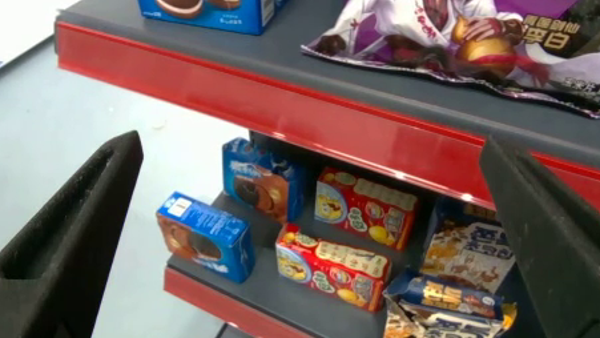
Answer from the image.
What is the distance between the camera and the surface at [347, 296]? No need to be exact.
About 0.57 meters
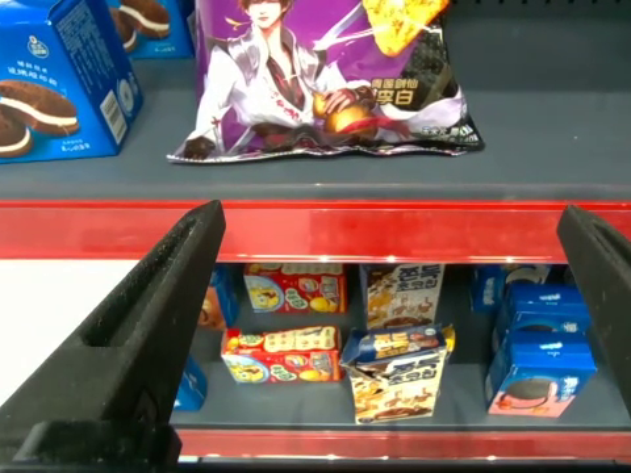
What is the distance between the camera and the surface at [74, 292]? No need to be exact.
About 0.31 meters
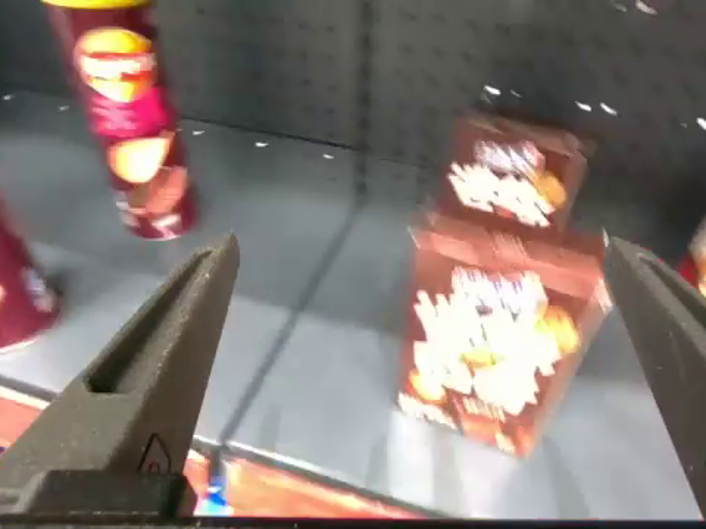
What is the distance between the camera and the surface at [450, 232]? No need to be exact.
About 0.24 meters
